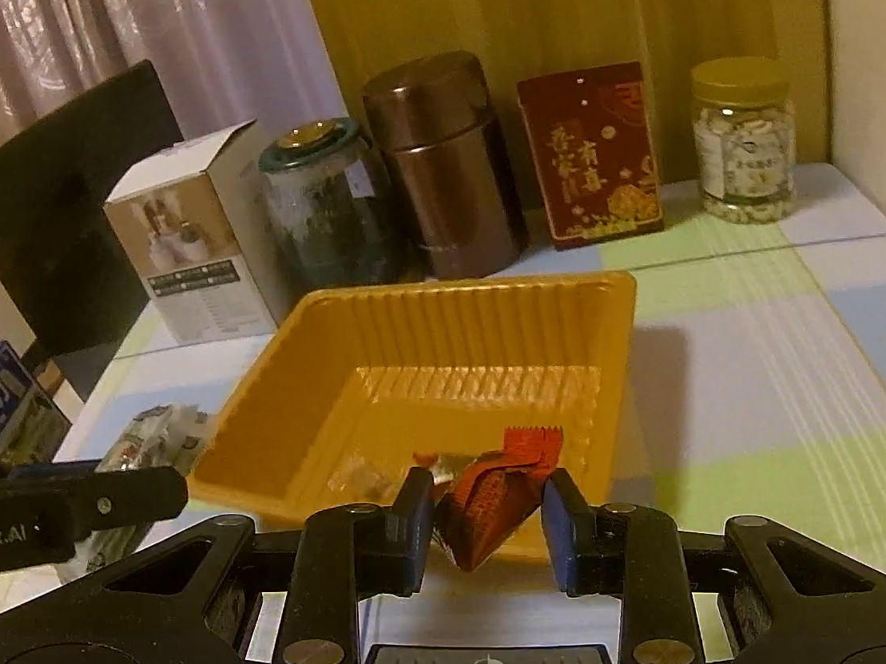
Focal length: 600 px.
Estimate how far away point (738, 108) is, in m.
0.463
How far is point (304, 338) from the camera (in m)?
0.468
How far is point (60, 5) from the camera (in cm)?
110.0
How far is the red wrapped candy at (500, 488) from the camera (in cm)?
14.6
